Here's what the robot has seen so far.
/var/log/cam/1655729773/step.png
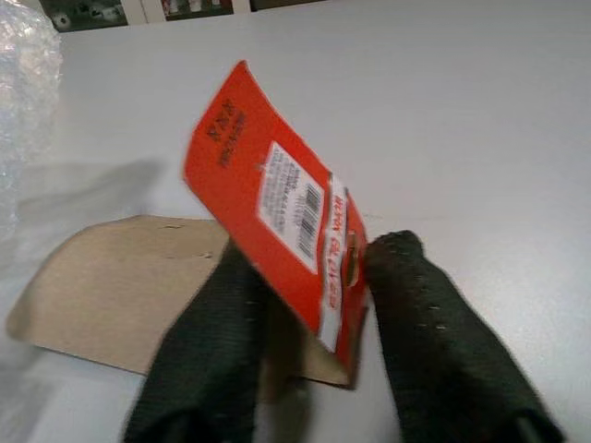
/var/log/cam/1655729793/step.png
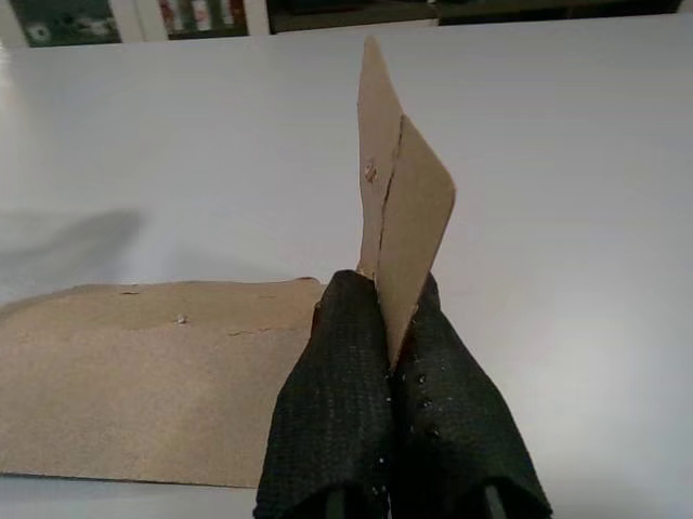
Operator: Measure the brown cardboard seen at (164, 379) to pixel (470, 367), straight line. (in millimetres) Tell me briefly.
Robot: roughly 87 millimeters
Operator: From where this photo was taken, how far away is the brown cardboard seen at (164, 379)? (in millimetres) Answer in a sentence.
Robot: It's roughly 115 millimeters from the lens.
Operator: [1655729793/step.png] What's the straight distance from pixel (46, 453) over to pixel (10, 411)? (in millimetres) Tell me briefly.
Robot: Somewhere around 18 millimeters.
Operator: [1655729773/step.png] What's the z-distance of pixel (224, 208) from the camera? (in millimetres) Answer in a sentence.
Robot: I'd say 66 millimeters.
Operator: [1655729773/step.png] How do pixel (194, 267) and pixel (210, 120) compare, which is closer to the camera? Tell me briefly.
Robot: pixel (210, 120)
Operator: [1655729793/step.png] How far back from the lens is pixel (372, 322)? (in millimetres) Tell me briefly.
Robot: Approximately 72 millimeters.
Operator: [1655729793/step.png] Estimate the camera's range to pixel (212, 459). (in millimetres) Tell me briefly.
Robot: Maybe 100 millimeters.
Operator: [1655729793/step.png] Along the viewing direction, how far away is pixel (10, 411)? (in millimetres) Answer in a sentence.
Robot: That's 112 millimeters.
